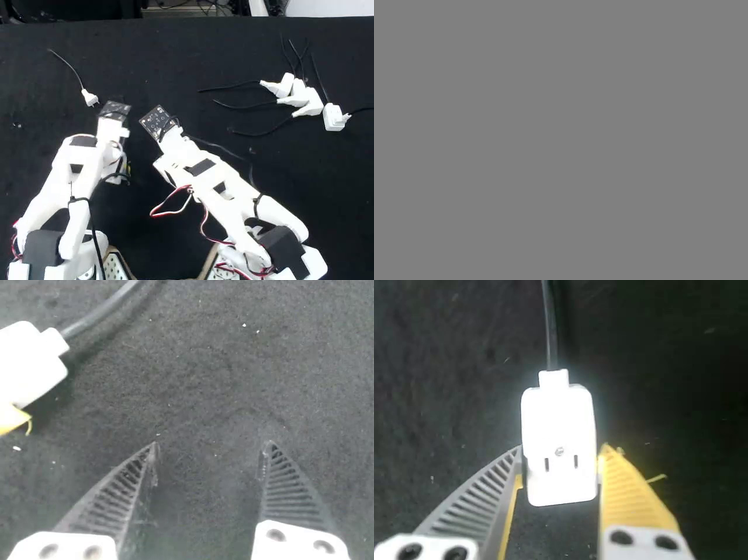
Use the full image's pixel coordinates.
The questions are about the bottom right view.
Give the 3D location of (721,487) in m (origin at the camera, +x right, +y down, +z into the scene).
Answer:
(0.088, 0.037, 0.140)

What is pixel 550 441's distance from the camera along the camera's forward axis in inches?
4.43

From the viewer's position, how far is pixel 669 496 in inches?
5.58

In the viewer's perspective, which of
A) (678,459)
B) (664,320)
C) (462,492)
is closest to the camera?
(462,492)

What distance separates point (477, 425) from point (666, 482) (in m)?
0.101

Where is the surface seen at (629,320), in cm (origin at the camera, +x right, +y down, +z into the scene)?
(3.2, -4.1, 11.4)

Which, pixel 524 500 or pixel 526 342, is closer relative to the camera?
pixel 526 342

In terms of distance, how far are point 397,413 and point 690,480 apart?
0.491 feet

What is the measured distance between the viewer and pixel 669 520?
0.082 m

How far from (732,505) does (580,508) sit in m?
0.082

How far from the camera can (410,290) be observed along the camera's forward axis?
10.9 cm

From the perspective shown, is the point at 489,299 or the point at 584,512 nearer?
the point at 489,299

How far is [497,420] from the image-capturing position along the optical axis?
0.128m

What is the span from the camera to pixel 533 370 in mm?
120

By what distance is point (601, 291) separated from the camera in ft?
0.361

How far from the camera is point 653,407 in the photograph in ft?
0.414

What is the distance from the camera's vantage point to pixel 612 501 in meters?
0.092

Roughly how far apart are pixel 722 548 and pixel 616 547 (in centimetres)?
12.2

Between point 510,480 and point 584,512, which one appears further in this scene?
point 584,512

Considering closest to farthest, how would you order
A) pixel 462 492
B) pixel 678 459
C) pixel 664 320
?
1. pixel 462 492
2. pixel 664 320
3. pixel 678 459

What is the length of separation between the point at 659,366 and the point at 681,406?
0.89 inches

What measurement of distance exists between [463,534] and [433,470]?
0.228 ft

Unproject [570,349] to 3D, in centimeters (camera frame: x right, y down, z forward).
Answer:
(0.7, -2.9, 11.8)
